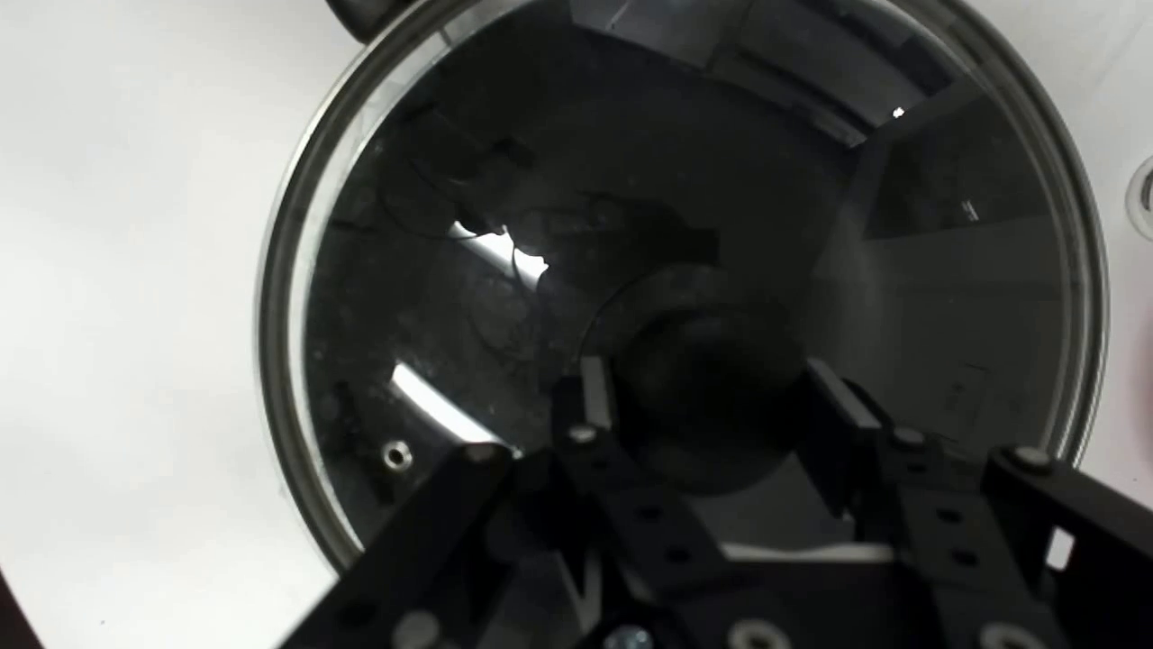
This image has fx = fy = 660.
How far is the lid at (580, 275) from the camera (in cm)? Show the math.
Actual size ≈ 24.9 cm
Endpoints: (262, 288), (1100, 254)
Apparent size = sqrt((1100 - 262)^2 + (288 - 254)^2) = 839 px
Depth = focal length * actual size / apparent size = 660 * 24.9 / 839 = 19.6 cm
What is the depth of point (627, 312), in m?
0.167
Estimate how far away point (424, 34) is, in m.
0.192
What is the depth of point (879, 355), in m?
0.213
